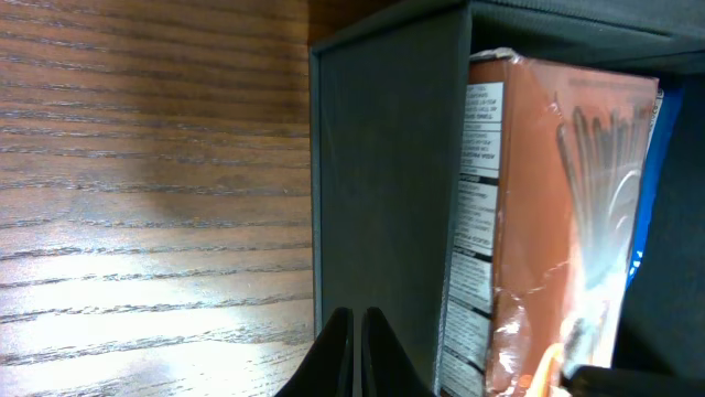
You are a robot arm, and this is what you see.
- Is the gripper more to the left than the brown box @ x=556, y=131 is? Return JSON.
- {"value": true}
